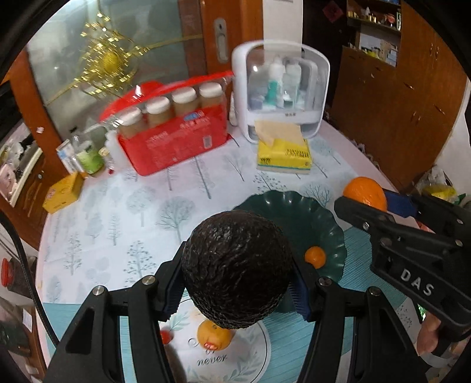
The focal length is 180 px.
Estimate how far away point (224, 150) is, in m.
0.499
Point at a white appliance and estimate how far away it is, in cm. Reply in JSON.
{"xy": [255, 60], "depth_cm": 35.2}
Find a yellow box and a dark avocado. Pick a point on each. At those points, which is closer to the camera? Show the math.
Yellow box: pixel (285, 157), depth ≈ 40.0 cm
Dark avocado: pixel (236, 259), depth ≈ 7.0 cm
Compare the depths: 7.0 < 40.0
Closer: dark avocado
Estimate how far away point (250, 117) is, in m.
0.422
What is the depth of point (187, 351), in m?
0.212
